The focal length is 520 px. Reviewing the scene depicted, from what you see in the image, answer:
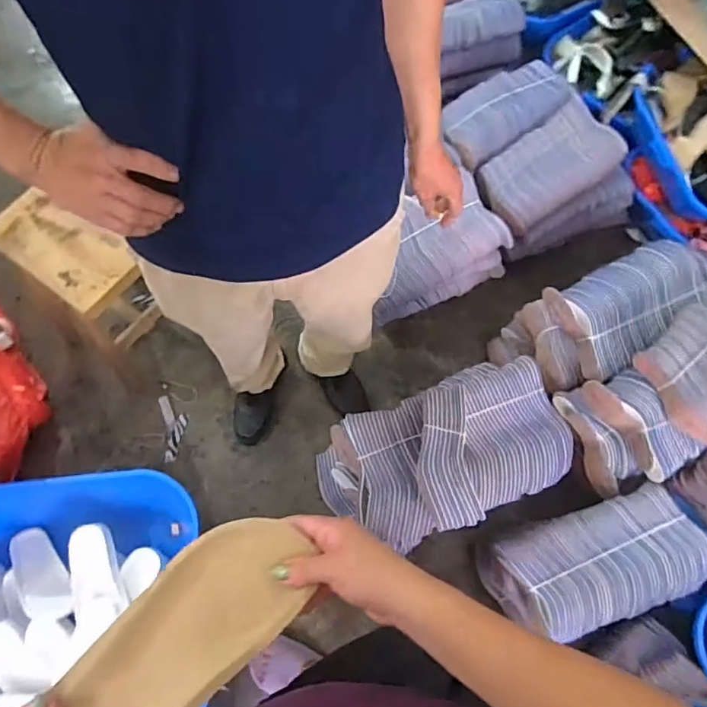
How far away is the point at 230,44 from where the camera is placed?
54.5 centimetres

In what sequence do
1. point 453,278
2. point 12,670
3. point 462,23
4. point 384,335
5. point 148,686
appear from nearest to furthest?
point 148,686, point 12,670, point 453,278, point 384,335, point 462,23

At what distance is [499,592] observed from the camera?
1176 millimetres

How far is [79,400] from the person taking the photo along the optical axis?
1490 mm

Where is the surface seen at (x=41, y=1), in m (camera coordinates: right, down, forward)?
(-0.261, -0.293, 0.443)

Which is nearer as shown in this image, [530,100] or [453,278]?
[453,278]

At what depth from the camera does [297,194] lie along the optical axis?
640 mm

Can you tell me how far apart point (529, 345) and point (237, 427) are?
0.795m

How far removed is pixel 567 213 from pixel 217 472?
1231 millimetres

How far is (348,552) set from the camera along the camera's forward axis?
1.404ft

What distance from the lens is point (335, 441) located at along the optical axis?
1.031 meters

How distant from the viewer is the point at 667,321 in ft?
4.008

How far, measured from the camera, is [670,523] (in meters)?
1.082

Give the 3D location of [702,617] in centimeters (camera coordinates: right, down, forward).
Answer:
(78.6, 59.8, 115.6)

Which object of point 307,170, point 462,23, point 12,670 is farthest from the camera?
point 462,23

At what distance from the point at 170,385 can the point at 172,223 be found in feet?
3.203

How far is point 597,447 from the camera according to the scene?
117.1 centimetres

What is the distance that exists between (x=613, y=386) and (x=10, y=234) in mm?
1395

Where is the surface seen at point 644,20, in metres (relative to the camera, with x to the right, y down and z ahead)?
(0.928, -1.058, 1.718)

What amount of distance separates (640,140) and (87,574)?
1.806 m

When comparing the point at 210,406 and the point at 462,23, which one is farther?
the point at 462,23

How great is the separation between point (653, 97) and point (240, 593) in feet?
5.491

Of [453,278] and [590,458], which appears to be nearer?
[590,458]
